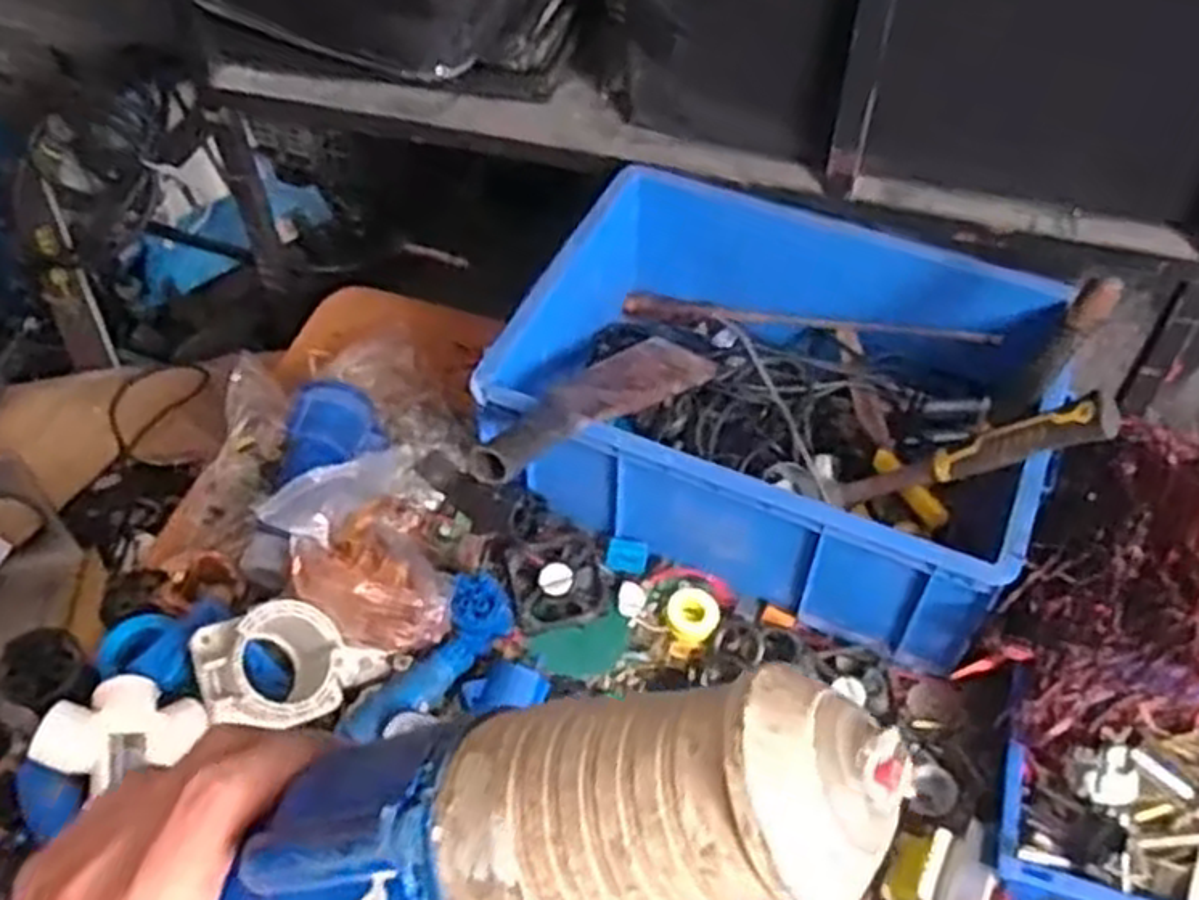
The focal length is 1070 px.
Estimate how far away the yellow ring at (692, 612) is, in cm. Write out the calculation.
Edges: (692, 586), (692, 643)
Actual size ≈ 5.2 cm
Apparent size = 643 - 586 = 57 px
Depth = focal length · actual size / apparent size = 1070 · 5.2 / 57 = 97.6 cm
